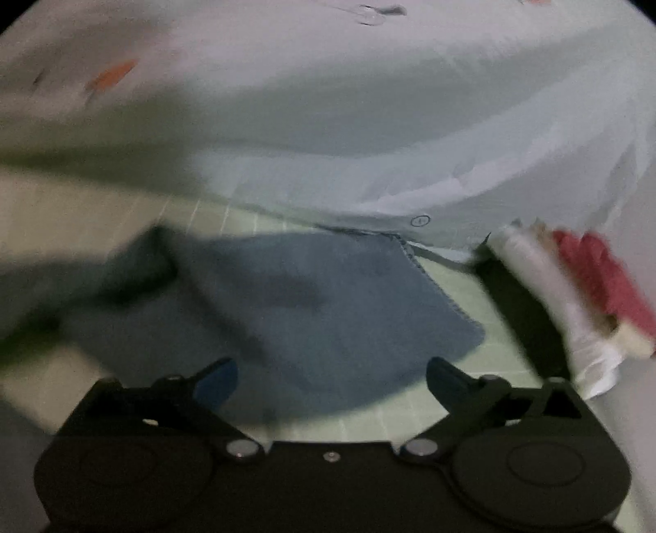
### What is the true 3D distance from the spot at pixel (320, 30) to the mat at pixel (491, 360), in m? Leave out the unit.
0.408

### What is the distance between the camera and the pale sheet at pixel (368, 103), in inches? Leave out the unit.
11.7

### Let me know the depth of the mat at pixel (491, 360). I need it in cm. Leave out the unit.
32.2

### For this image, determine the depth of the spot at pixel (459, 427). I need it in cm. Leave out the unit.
6.2

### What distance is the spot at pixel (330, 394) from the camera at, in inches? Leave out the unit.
8.4

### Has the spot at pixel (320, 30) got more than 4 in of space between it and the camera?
Yep

